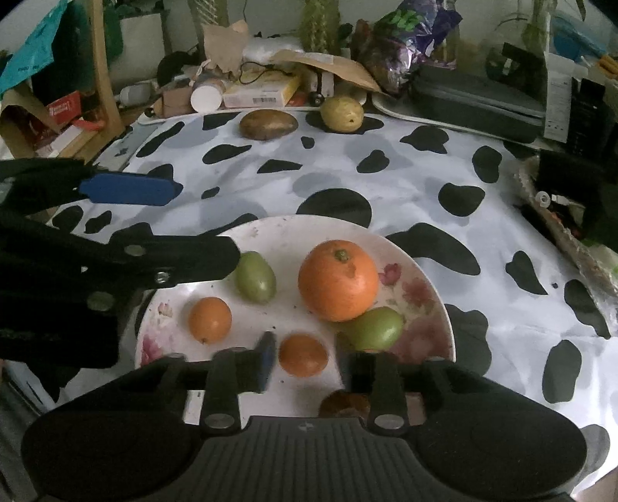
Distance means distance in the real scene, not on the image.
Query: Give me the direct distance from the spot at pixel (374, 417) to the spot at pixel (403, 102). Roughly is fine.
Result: Roughly 462 millimetres.
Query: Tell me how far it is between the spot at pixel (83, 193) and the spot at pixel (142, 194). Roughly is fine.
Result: Roughly 38 millimetres.
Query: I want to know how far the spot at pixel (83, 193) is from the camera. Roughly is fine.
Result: Roughly 120 millimetres.
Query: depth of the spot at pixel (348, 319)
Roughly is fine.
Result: Roughly 176 millimetres.
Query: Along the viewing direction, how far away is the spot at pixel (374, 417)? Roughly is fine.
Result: Roughly 59 millimetres.
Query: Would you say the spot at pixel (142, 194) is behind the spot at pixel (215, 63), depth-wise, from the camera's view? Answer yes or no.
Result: No.
